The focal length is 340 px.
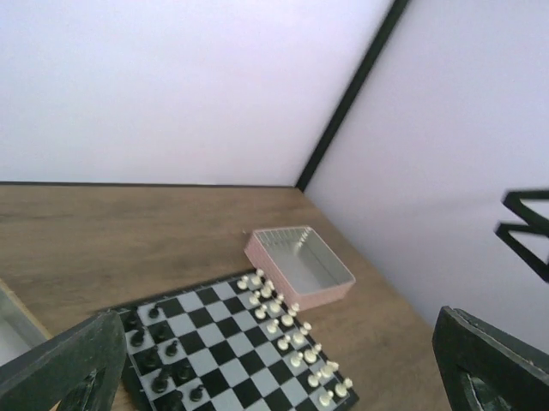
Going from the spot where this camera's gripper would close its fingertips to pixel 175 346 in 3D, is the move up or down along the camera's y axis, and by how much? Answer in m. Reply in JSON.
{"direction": "down", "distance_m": 0.148}

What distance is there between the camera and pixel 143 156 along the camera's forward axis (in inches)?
28.38

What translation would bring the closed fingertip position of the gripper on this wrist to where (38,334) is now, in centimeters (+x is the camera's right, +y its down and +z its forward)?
(-27.1, 10.8, 28.0)

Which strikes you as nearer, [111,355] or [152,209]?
[111,355]

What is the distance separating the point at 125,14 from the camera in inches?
21.34

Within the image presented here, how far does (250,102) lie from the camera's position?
0.79 metres

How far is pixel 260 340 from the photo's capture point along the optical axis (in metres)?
0.51

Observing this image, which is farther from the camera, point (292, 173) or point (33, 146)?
point (292, 173)

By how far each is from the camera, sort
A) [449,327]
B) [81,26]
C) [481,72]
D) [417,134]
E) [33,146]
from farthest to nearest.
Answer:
[417,134], [481,72], [33,146], [81,26], [449,327]

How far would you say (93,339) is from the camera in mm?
80

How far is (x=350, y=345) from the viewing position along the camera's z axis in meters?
0.60

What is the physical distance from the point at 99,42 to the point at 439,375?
0.85m

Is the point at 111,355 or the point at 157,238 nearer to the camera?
the point at 111,355

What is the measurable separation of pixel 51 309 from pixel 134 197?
297 millimetres

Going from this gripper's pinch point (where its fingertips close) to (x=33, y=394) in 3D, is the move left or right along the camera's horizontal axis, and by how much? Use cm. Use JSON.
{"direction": "left", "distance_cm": 4.6}

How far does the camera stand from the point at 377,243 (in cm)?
90.6

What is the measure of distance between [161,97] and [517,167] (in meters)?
0.73

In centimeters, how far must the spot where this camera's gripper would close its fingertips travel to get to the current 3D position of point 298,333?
47.7

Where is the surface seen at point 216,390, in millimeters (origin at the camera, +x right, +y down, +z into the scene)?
(-78, 231, 422)

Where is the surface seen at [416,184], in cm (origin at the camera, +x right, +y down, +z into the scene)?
(34.1, -5.9, 82.4)

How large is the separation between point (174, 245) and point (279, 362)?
283 millimetres

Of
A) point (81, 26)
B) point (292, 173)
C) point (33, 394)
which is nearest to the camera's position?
point (33, 394)

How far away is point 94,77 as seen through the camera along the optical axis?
573 millimetres

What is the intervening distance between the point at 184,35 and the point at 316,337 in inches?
23.46

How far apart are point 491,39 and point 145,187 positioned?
2.620 ft

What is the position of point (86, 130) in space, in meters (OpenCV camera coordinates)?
(-0.357, -0.145, 0.621)

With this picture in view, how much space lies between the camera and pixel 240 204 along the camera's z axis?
83.3cm
